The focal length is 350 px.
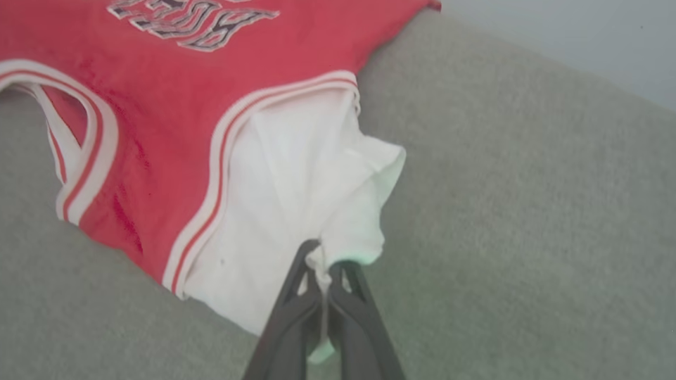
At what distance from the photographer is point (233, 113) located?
182 millimetres

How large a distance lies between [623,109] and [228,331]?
0.29m

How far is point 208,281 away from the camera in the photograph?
0.546ft

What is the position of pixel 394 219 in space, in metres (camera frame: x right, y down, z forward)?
(0.032, 0.017, 0.200)

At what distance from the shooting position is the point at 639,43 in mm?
352

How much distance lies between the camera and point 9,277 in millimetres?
192

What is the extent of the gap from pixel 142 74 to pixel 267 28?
0.09m

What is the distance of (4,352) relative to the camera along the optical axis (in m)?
0.18

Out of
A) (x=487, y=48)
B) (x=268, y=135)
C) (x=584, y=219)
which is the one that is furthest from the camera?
(x=487, y=48)

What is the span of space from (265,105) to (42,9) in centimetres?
20.9

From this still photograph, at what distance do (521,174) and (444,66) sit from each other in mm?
93

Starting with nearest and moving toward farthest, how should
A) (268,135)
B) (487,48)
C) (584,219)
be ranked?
(268,135), (584,219), (487,48)

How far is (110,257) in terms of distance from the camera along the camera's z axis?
19.2 cm

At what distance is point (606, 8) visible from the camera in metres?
0.34

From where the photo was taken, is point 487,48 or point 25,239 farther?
point 487,48

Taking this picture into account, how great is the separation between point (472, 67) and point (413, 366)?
0.20 metres

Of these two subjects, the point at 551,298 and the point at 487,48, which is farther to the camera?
the point at 487,48

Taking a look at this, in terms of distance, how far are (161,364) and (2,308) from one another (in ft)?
0.36

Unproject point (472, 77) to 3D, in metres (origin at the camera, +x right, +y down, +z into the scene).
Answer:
(0.094, -0.079, 0.249)

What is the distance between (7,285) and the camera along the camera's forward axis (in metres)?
0.19

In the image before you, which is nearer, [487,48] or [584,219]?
[584,219]

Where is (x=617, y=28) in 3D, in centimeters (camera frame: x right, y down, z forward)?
(27.6, -16.0, 34.9)

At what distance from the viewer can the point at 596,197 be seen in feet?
0.70
